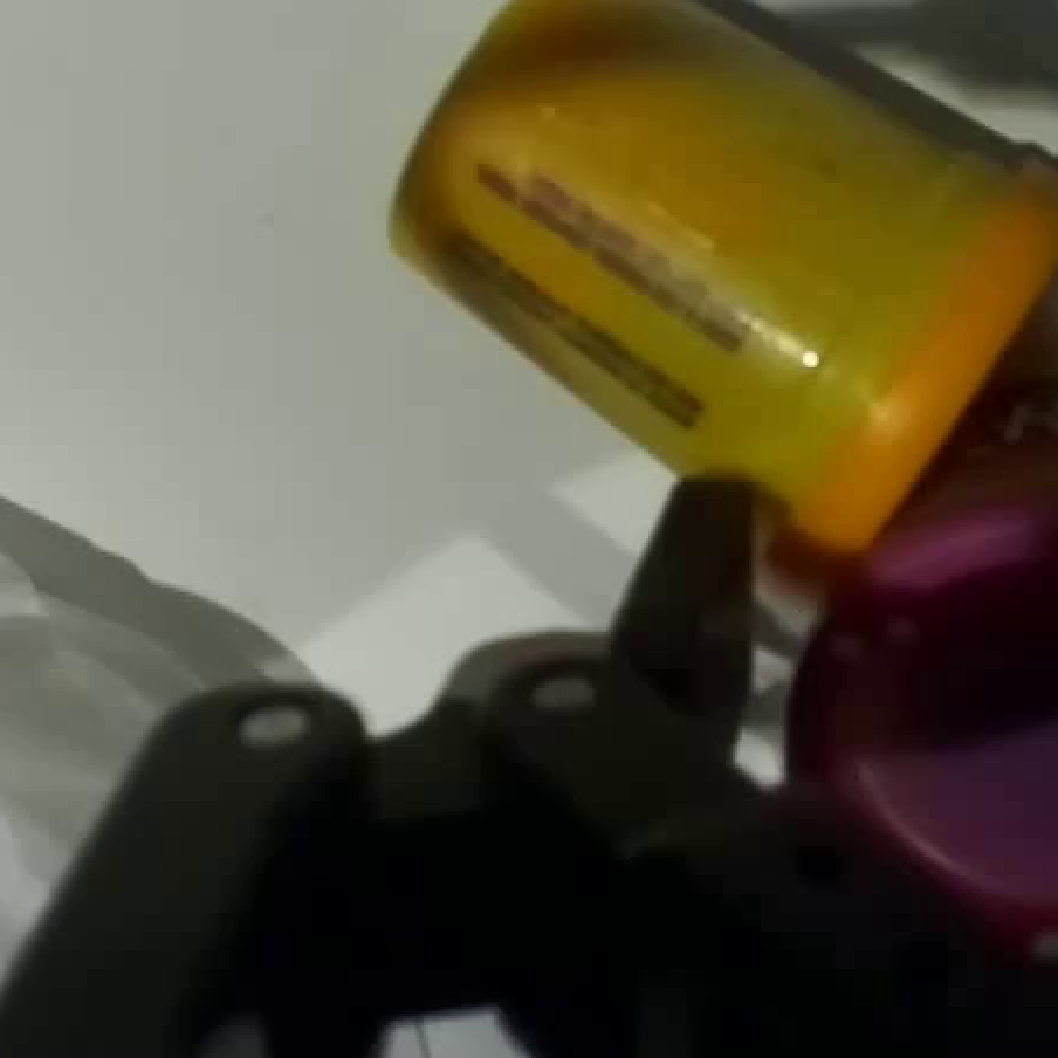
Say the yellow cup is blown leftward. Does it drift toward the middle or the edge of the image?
The middle
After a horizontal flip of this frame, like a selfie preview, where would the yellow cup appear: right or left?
Left
